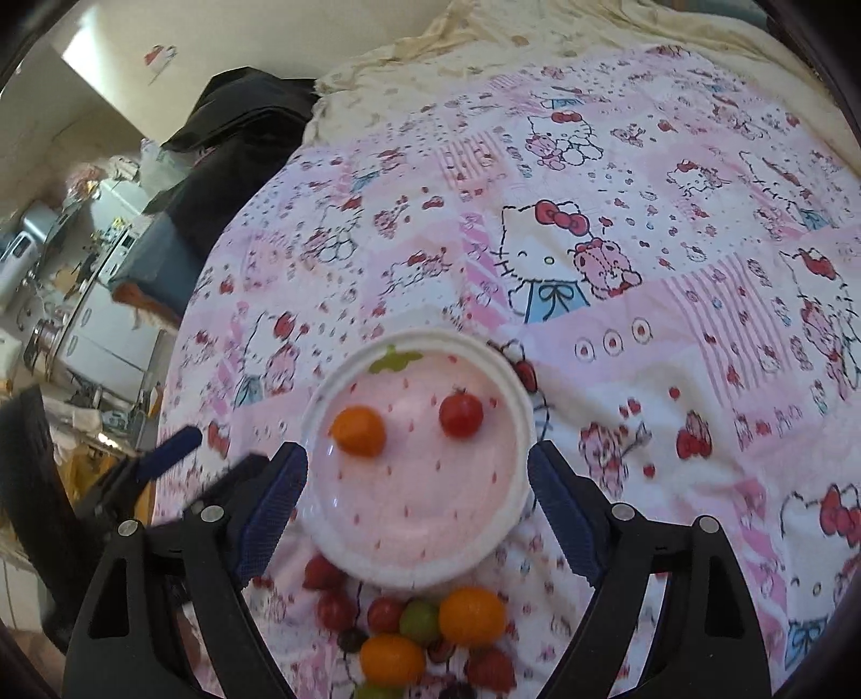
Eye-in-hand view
Operator: Would a ruler show the round red tomato at (461, 413) as wider than 5 centimeters?
Robot: No
Operator: depth of the plate
Robot: 22.9 centimeters
Operator: Not the pixel distance, the real one: how far is the round red tomato at (461, 413) from the soft bedsheet at (638, 224)?
Robot: 22.0 centimeters
Operator: Give me the depth of the soft bedsheet at (638, 224).
Robot: 22.1 centimeters
